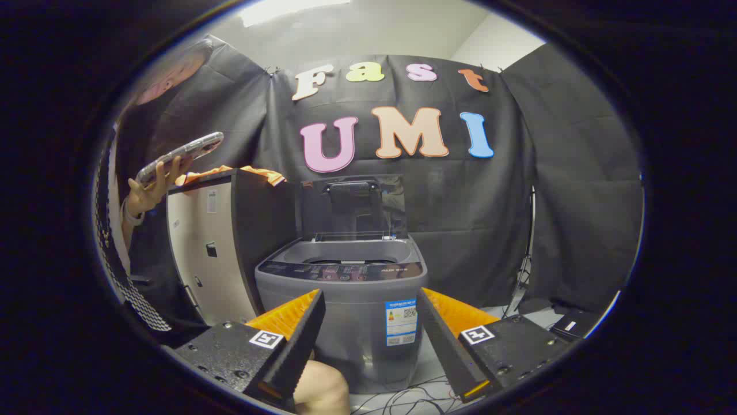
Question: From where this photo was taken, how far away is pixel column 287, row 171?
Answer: ~83.5 cm.

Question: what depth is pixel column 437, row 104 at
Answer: ~73.0 cm.

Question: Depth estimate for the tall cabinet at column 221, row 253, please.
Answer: ~32.9 cm.

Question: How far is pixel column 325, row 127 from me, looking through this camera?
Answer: ~78.6 cm.

